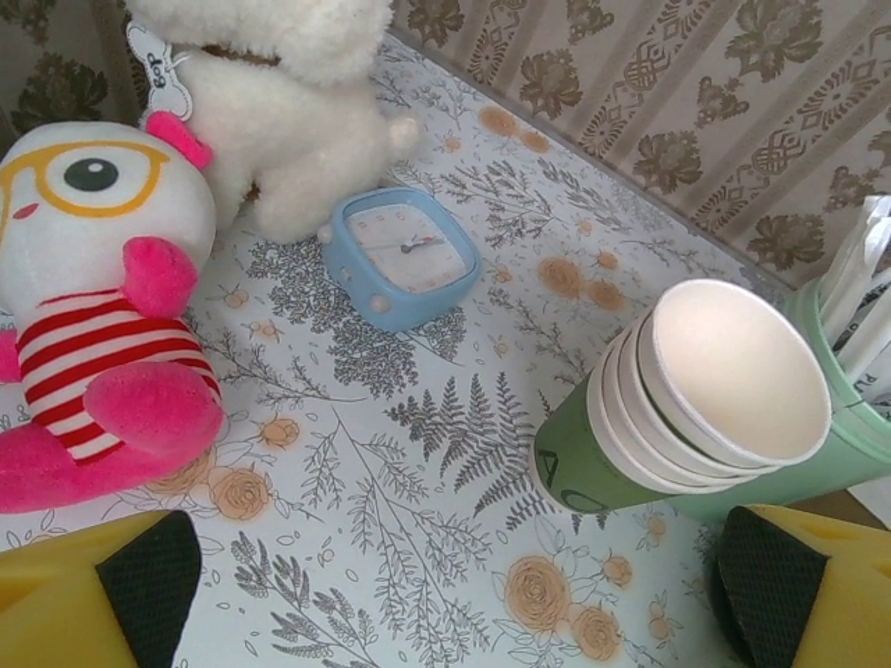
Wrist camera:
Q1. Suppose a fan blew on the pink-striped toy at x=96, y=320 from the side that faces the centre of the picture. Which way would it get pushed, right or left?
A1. left

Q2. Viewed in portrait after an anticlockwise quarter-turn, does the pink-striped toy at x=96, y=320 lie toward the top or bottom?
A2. bottom

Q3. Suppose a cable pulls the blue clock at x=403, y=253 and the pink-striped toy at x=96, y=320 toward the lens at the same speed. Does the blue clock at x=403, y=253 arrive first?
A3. no

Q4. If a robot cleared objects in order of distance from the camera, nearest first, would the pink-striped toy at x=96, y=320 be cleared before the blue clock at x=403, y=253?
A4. yes

